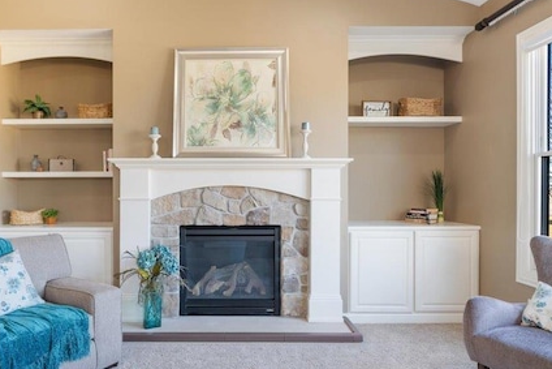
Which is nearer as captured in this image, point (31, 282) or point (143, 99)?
point (31, 282)

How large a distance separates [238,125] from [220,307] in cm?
163

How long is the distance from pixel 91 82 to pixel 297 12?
2.22 metres

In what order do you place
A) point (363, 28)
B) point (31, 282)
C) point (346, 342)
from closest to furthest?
point (31, 282), point (346, 342), point (363, 28)

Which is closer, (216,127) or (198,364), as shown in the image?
(198,364)

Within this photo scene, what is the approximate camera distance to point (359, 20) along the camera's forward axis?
3.85 m

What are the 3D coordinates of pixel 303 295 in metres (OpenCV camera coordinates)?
(0.24, 1.00, 3.62)

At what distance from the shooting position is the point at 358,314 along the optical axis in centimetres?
376

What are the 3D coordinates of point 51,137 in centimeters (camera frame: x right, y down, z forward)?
(-240, -50, 405)

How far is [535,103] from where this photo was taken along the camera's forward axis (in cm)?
340

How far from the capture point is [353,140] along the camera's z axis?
4.40 meters

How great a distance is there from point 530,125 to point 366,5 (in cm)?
169

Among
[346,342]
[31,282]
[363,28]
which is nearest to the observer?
[31,282]

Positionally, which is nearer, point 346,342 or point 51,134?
point 346,342

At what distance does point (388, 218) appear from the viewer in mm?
4419

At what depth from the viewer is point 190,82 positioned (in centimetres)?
357

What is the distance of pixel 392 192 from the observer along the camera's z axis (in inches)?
175

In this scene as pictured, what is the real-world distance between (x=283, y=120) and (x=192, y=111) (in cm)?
82

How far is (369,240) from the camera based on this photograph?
3.77m

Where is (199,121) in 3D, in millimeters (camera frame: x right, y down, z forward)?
(-692, -556, 3565)

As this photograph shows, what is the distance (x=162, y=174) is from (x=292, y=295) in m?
1.59

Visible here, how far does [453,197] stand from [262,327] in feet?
7.91

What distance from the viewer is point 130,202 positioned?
340 centimetres
